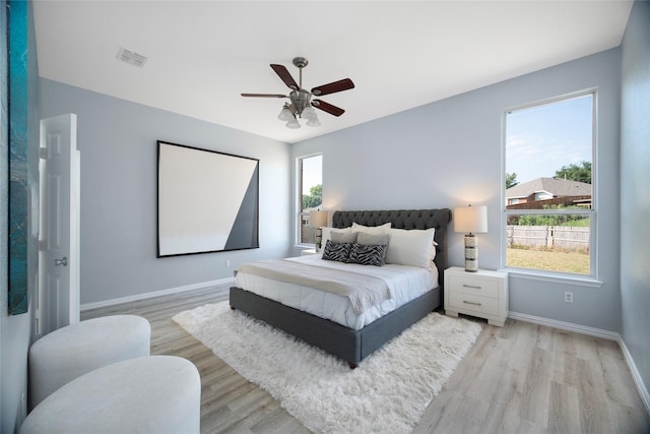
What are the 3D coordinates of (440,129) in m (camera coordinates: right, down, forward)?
(1.64, -1.24, 3.72)

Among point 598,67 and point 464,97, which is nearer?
point 598,67

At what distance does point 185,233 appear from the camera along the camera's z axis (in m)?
4.26

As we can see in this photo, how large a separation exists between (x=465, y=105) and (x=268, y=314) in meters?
3.60

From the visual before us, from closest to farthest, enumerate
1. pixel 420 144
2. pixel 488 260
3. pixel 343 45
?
1. pixel 343 45
2. pixel 488 260
3. pixel 420 144

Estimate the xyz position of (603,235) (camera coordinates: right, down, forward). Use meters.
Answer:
(2.80, 0.18, 2.62)

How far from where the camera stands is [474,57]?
271 centimetres

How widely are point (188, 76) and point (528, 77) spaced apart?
3.98 meters

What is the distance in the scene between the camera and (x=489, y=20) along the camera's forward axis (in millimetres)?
2215

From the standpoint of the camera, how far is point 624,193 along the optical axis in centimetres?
237

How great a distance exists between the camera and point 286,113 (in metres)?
2.65

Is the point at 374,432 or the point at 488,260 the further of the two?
the point at 488,260

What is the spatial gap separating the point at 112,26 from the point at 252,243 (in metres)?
3.66

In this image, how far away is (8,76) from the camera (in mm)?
1027

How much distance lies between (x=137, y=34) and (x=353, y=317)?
316cm

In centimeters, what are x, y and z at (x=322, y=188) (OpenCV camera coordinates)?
(-5, -58, 533)

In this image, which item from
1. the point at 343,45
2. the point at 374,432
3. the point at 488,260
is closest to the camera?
the point at 374,432

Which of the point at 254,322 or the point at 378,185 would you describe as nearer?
the point at 254,322

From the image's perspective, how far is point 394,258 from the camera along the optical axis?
3344 millimetres

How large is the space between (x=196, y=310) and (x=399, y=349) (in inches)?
97.9

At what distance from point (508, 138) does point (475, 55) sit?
1168 mm

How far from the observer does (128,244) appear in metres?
3.74

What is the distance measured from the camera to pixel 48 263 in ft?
5.92
